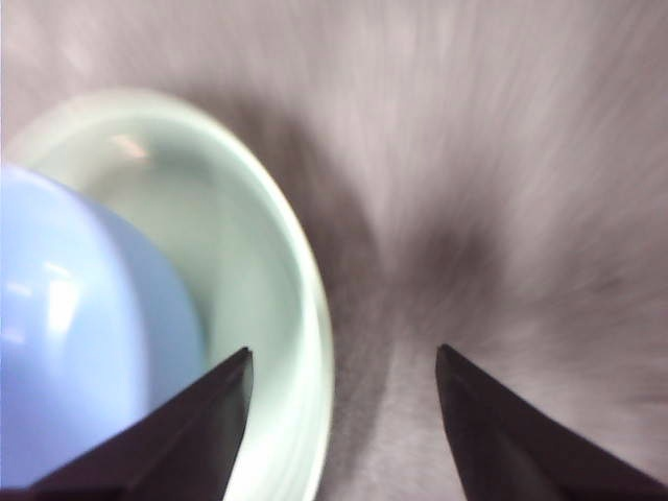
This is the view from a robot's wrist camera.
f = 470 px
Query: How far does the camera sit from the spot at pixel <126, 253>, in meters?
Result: 0.139m
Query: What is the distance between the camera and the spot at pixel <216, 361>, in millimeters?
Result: 177mm
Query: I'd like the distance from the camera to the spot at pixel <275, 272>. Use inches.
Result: 6.5in
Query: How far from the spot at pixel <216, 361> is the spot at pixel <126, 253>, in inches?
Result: 2.3in
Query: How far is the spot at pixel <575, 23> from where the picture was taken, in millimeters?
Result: 141mm
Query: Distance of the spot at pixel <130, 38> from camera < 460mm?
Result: yep
